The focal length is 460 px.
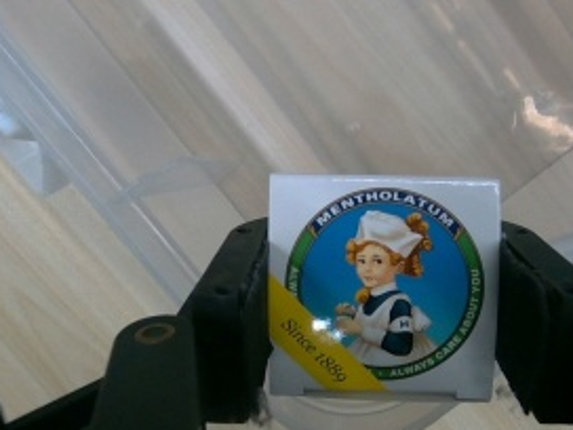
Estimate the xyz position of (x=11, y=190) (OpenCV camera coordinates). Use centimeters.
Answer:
(-12.9, -1.1, 23.2)

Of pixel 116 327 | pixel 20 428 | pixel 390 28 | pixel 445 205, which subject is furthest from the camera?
pixel 116 327

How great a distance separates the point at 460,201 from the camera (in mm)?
86

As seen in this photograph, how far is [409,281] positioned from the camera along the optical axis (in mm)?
85

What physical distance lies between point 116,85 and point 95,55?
0.016 metres

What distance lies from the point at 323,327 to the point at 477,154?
0.159 meters

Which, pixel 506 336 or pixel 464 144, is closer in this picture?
pixel 506 336

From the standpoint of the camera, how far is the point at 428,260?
85 mm

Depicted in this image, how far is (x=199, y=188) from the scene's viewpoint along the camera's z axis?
22.5 cm

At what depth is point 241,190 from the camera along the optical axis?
22.3 cm

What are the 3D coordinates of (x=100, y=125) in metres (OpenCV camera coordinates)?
(-0.086, -0.042, 0.225)

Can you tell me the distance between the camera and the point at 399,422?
106 millimetres

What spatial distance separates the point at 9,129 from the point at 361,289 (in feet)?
0.327

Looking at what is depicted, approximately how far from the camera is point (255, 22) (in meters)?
0.214

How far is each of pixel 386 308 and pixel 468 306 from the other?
1.6 cm

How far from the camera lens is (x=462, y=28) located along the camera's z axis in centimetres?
20.6

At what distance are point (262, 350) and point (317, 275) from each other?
17mm

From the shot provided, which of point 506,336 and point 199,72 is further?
point 199,72

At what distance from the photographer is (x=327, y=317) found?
3.45 inches

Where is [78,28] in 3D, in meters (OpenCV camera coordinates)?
(-0.093, -0.085, 0.221)

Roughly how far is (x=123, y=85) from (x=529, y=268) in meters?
0.200

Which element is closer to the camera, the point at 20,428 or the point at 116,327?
the point at 20,428

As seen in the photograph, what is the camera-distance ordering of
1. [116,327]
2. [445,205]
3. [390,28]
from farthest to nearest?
1. [116,327]
2. [390,28]
3. [445,205]
